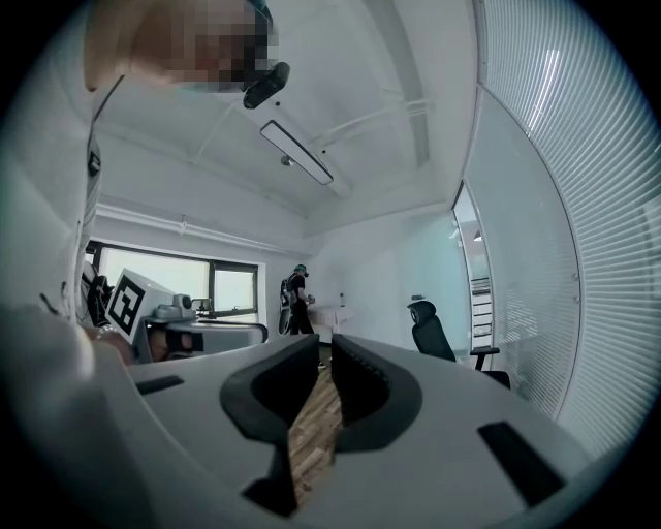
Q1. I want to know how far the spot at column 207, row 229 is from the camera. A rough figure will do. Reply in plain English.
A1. The range from the camera to the spot at column 207, row 229 is 165 centimetres.

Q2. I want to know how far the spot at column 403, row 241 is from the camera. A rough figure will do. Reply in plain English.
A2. The range from the camera to the spot at column 403, row 241 is 260 centimetres.

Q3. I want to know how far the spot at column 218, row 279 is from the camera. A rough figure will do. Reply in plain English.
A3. The range from the camera to the spot at column 218, row 279 is 237 centimetres.

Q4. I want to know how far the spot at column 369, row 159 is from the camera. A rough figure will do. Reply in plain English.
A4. The range from the camera to the spot at column 369, row 159 is 261 centimetres.

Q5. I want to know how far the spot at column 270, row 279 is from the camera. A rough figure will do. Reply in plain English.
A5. The range from the camera to the spot at column 270, row 279 is 300 centimetres.

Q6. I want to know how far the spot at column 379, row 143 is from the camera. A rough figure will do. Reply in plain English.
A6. The range from the camera to the spot at column 379, row 143 is 223 centimetres.

